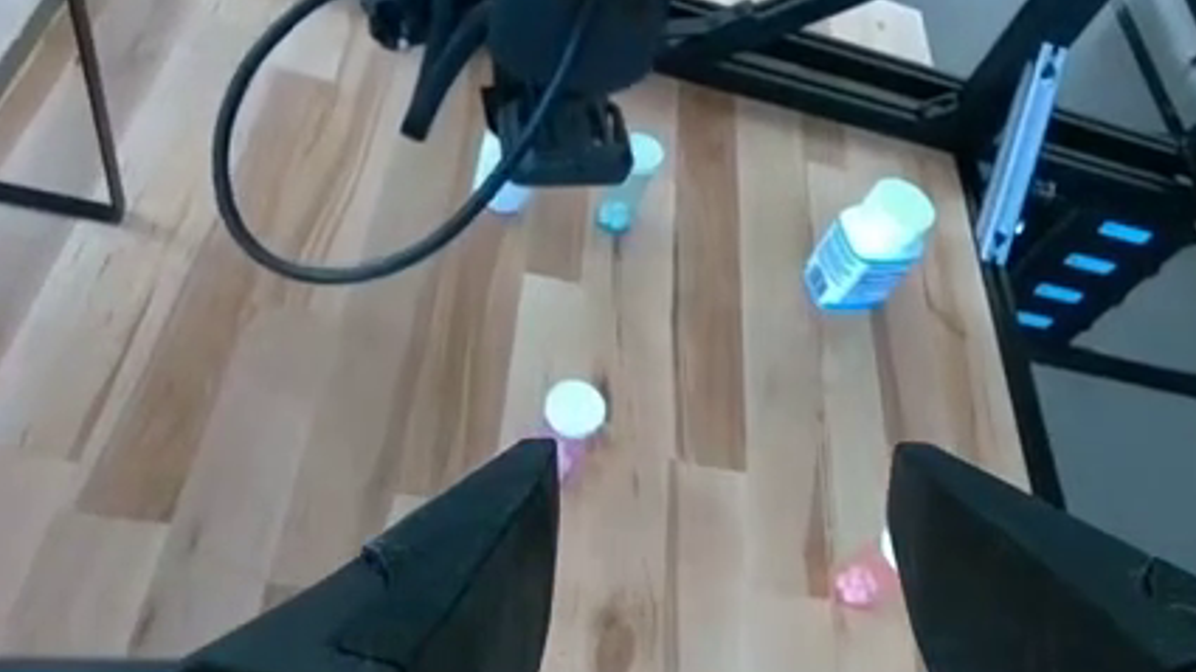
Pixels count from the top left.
**Question:** Suppose someone exchanges the positions of the white-capped bottle at x=873, y=240 and the white cap at x=575, y=400; where would the white cap at x=575, y=400 sit relative to the white-capped bottle at x=873, y=240 in the photo, left or right?
**Answer:** right

**Question:** To nest the white cap at x=575, y=400 onto the white-capped bottle at x=873, y=240, which horizontal direction must the white cap at x=575, y=400 move as the camera sees it: left or right?
**Answer:** right

